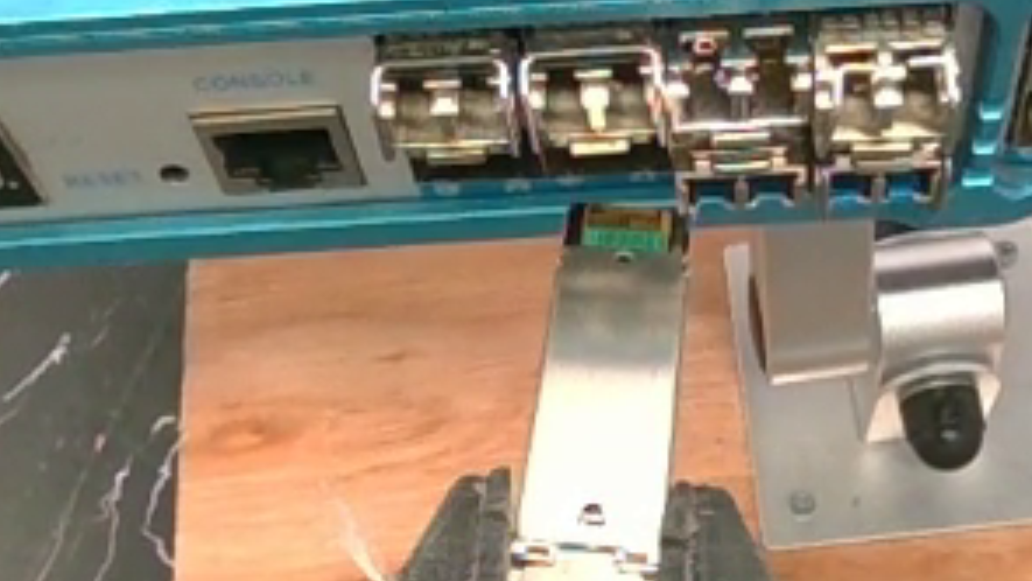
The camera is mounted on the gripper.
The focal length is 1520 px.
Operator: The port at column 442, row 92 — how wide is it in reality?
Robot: Approximately 1.4 centimeters
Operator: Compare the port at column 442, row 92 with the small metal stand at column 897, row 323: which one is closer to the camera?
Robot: The port
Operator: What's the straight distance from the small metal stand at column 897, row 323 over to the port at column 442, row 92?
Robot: Approximately 26.8 centimeters
